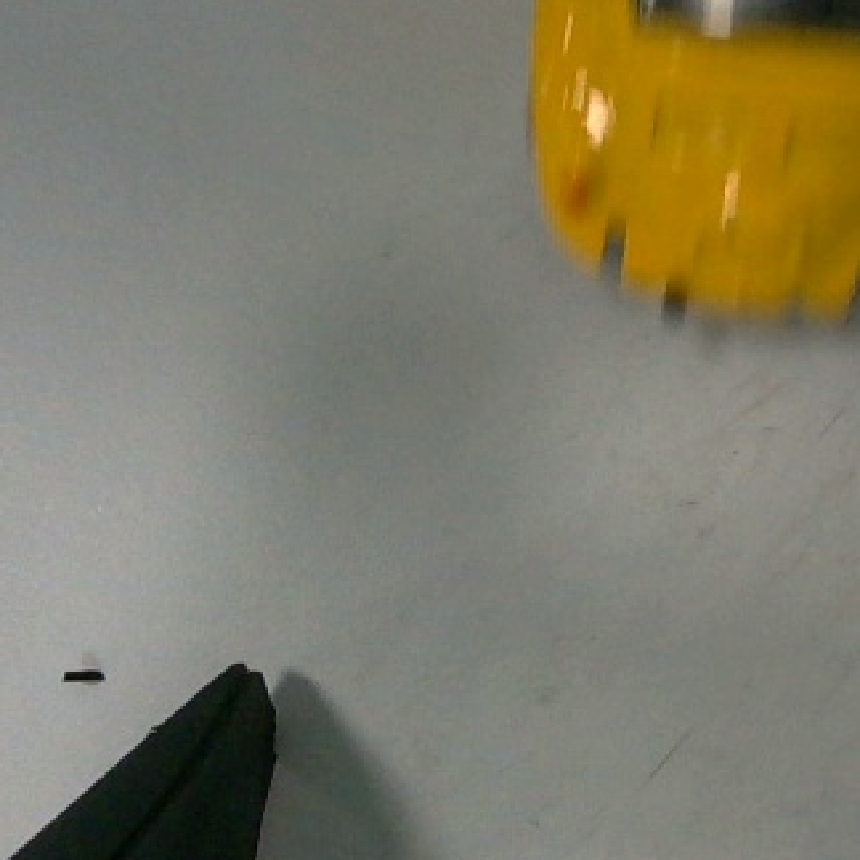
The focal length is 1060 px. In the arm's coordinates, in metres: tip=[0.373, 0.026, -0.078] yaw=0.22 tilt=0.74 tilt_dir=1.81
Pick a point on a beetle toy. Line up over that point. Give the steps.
Beetle toy: pixel (784, 46)
Where the gripper would land: (646, 679)
Error right in the picture ≈ 0.009 m
Error up in the picture ≈ 0.051 m
Picture right, in the arm's axes = (cos(yaw), sin(yaw)) = (cos(0.22), sin(0.22)) = (0.976, 0.218)
Picture up, in the arm's axes = (-sin(yaw), cos(yaw)) = (-0.218, 0.976)
Move = error right × picture right + error up × picture up = 0.009 × (0.976, 0.218) + 0.051 × (-0.218, 0.976) = (-0.002, 0.052) m
Goal = tip + move = (0.373, 0.026) + (-0.002, 0.052) = (0.371, 0.078) m
Length of the move = √((-0.002)² + 0.052²) = 0.052 m
Lined up before moving (within 0.02 m)? 0.052 ≥ 0.02, so no
